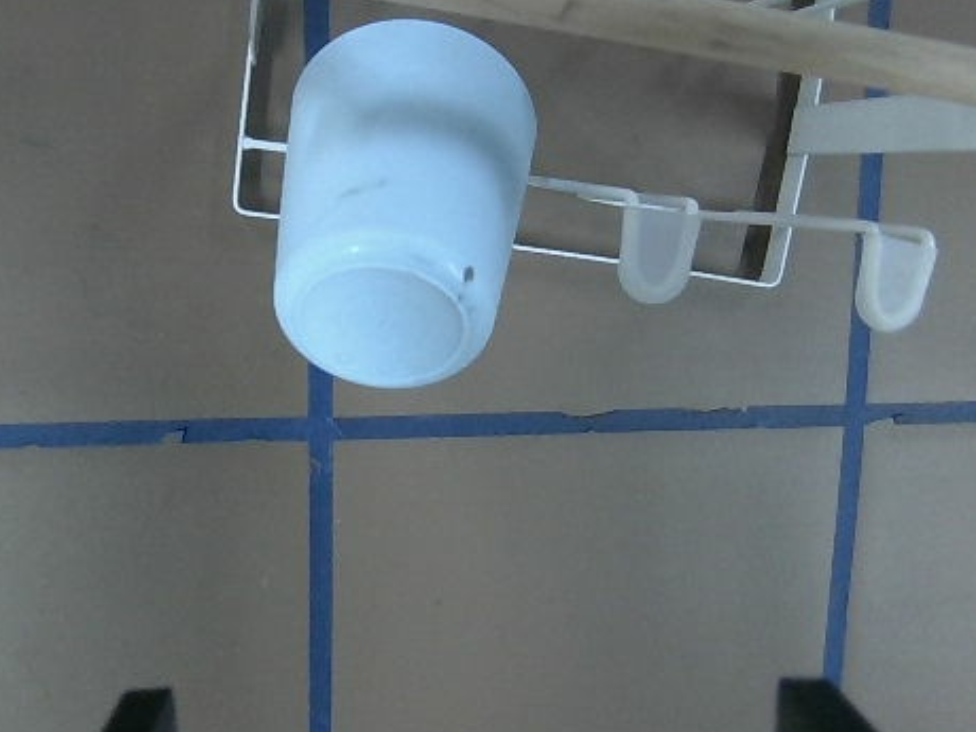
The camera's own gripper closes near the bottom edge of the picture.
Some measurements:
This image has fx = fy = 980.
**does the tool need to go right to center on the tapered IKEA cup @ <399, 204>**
no

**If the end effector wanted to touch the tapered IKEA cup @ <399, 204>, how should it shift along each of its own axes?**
1.2cm to the left, 8.7cm up, 9.1cm forward

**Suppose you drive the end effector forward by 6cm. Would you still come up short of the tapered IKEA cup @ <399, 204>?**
yes

